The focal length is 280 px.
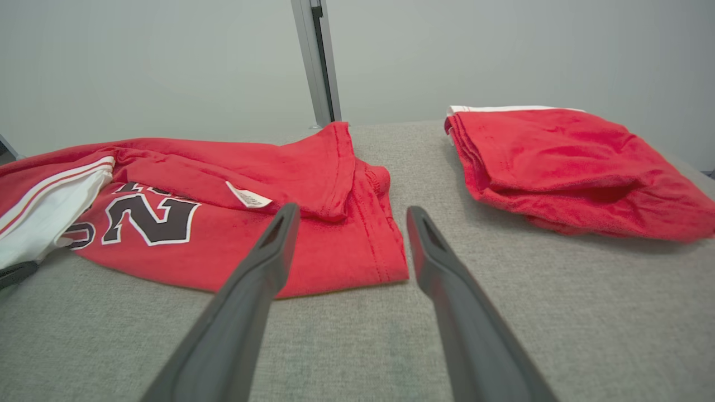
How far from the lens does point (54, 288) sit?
7.59 inches

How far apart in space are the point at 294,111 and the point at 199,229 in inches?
20.79

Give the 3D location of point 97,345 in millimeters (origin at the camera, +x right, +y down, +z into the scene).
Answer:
(-156, 90, 157)

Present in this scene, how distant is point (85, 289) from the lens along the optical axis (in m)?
0.189

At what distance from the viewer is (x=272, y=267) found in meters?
0.080

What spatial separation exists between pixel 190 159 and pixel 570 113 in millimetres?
366

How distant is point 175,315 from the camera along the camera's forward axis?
16.7 centimetres

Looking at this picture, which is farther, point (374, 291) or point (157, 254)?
point (157, 254)

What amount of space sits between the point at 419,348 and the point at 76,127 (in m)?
1.051

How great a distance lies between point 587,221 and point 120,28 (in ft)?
2.850

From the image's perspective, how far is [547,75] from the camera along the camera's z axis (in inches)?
22.76

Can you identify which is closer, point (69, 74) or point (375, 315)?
point (375, 315)

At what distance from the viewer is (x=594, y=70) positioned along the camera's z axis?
1.840 ft

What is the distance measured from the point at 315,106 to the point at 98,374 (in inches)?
23.94

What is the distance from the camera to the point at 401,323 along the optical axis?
0.496ft

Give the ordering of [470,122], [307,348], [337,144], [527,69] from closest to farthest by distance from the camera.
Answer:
[307,348] < [470,122] < [337,144] < [527,69]

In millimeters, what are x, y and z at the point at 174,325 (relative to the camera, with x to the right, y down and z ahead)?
(-110, 78, 162)

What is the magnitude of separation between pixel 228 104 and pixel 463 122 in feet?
1.991

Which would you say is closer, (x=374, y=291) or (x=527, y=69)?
(x=374, y=291)

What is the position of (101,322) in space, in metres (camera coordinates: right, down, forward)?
(-0.163, 0.081, 0.168)

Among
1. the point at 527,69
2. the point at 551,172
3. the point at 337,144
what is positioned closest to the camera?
the point at 551,172

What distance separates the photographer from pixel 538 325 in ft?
0.474

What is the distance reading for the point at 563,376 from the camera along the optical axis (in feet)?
0.414
